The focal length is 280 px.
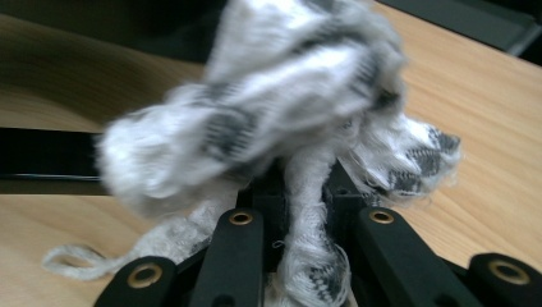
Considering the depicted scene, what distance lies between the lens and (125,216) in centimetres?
12.6

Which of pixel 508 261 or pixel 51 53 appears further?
pixel 51 53

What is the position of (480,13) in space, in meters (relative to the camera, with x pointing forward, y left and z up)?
(1.224, -0.929, 0.621)

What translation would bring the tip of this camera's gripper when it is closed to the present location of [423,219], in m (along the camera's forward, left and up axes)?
(0.039, -0.075, -0.030)

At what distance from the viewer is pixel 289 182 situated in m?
0.08

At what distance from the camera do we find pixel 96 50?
192 mm

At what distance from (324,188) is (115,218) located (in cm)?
9.8

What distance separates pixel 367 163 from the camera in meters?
0.10

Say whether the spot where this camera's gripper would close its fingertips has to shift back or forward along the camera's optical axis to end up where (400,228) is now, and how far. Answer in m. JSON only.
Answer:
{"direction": "back", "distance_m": 0.047}

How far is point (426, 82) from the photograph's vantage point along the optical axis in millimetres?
240

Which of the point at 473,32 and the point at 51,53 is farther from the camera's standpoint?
the point at 473,32

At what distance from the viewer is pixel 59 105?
158 millimetres

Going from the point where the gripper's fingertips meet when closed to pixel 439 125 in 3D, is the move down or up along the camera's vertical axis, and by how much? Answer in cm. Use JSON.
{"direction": "up", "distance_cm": 2.7}

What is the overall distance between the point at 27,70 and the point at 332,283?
0.691ft

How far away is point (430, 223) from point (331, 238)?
0.10 metres

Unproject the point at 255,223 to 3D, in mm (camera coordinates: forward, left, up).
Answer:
(68, 4, -17)

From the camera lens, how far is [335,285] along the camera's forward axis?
0.07m

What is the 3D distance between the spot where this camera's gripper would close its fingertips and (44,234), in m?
0.11

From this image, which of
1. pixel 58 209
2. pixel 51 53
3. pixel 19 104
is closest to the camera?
pixel 58 209

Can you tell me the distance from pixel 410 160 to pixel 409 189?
0.01 m

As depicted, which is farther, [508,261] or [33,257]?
[33,257]

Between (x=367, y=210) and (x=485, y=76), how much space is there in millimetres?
280

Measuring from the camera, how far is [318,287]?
71 mm

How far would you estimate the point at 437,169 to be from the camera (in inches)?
3.68

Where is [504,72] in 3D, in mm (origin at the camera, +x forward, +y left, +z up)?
(278, -236, 82)

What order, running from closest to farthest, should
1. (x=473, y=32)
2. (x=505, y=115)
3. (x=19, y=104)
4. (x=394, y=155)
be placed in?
(x=394, y=155), (x=19, y=104), (x=505, y=115), (x=473, y=32)

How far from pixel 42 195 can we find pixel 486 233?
0.742ft
